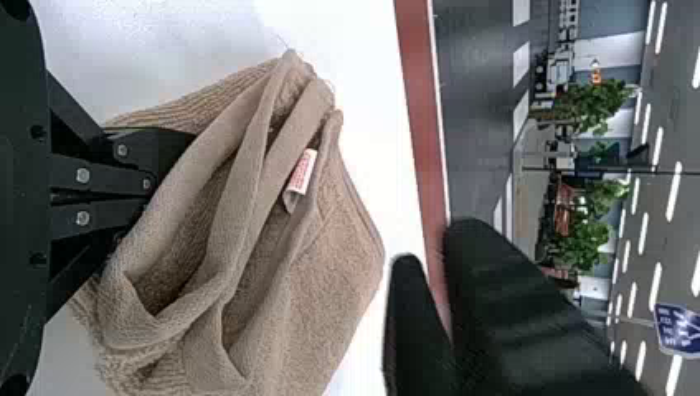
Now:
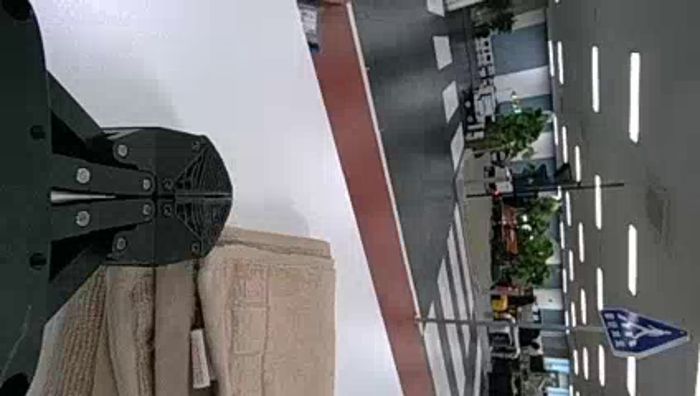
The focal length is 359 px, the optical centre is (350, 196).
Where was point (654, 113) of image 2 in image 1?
out of view
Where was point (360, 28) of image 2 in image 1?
out of view
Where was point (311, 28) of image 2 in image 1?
out of view
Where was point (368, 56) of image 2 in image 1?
[439, 5]
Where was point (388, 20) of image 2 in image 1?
out of view
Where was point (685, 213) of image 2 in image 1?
out of view
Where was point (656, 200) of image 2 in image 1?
out of view
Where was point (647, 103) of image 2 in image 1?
out of view
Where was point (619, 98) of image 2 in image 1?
out of view
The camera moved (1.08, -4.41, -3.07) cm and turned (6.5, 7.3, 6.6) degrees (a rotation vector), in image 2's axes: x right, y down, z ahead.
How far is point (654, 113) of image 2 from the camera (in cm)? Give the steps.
Match in image 1: out of view, so can't triangulate
Depth ≈ 445.1 cm
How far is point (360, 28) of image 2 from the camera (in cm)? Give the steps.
Match in image 1: out of view, so can't triangulate
Depth ≈ 293.0 cm
